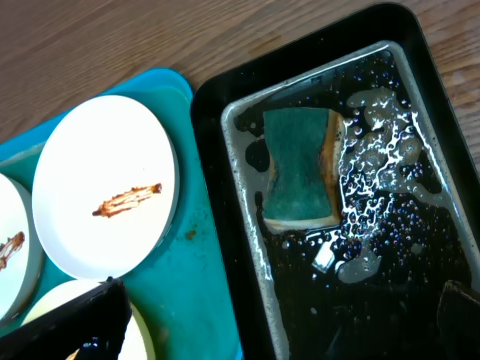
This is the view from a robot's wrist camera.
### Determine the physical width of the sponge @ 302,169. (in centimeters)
5 cm

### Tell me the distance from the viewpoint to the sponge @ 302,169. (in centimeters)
25 cm

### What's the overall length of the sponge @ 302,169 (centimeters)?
9 cm

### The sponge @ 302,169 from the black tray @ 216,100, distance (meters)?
0.11 m

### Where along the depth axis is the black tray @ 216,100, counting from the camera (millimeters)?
287 mm

